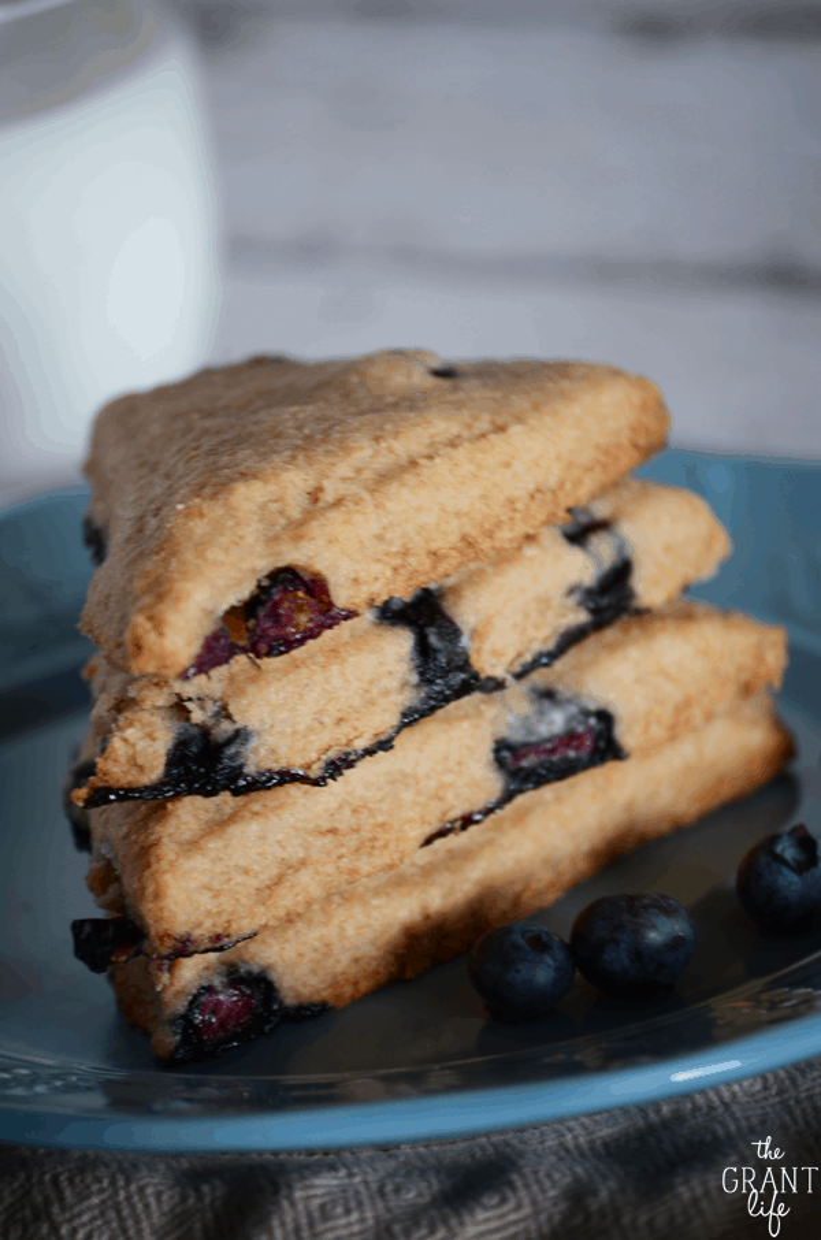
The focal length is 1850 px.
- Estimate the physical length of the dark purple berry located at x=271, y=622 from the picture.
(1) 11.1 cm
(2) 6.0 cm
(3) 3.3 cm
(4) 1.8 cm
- 4
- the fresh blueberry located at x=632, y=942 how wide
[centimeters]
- 1.4 cm
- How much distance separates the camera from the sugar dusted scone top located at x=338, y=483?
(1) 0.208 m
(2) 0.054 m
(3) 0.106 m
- 1
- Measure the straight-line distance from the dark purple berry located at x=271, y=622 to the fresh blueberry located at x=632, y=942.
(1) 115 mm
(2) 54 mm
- 2
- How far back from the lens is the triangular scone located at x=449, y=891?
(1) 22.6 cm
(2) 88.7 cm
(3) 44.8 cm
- 1
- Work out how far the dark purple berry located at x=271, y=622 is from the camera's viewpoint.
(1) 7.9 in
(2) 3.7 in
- 1
